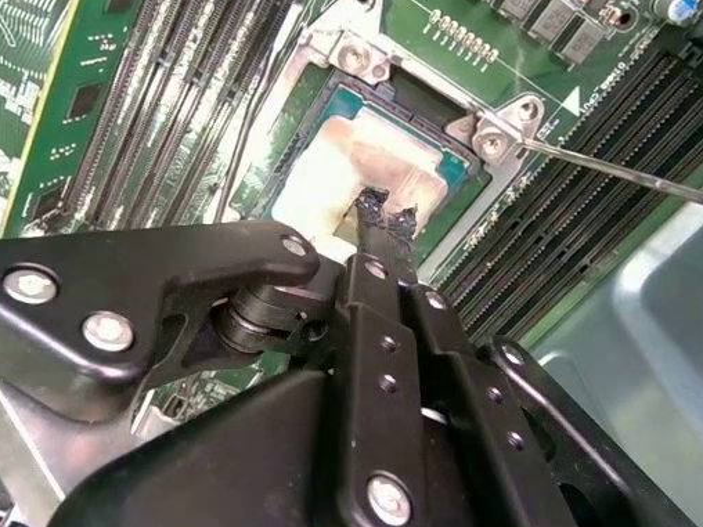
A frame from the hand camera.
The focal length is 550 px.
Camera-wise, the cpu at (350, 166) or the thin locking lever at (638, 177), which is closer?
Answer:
the thin locking lever
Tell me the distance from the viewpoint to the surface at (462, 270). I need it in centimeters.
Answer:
roughly 18.7 cm
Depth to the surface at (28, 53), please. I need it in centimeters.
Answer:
roughly 14.9 cm
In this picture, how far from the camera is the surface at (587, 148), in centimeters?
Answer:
roughly 16.2 cm
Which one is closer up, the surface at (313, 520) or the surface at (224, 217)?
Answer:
the surface at (313, 520)
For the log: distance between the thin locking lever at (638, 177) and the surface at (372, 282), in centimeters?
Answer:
roughly 6.1 cm
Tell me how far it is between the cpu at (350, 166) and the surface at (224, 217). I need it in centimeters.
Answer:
roughly 4.5 cm
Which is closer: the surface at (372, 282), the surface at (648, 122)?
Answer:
the surface at (372, 282)
